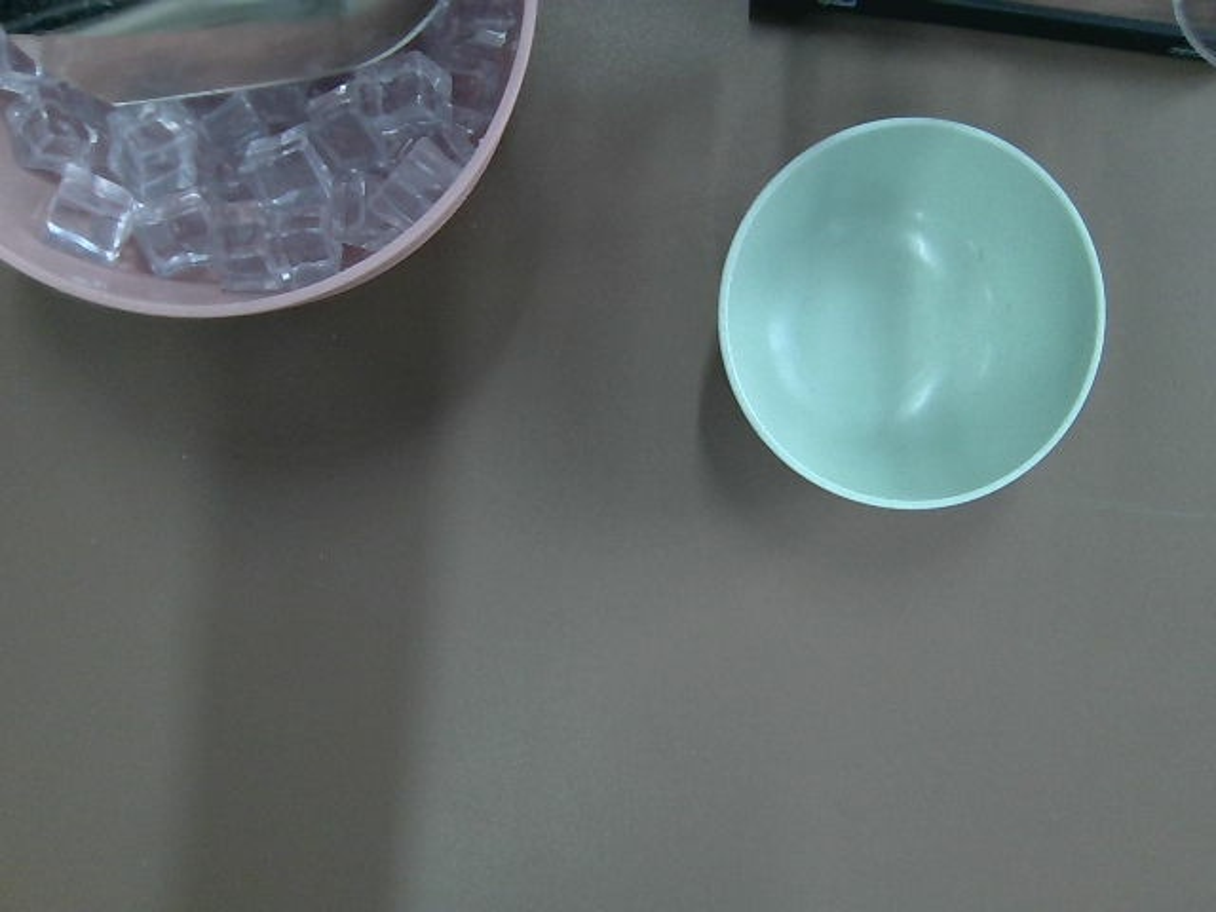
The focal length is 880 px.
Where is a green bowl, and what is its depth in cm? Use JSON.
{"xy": [912, 314], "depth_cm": 35.4}
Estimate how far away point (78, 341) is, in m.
0.35
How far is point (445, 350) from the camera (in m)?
0.35
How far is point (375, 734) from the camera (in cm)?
35.5
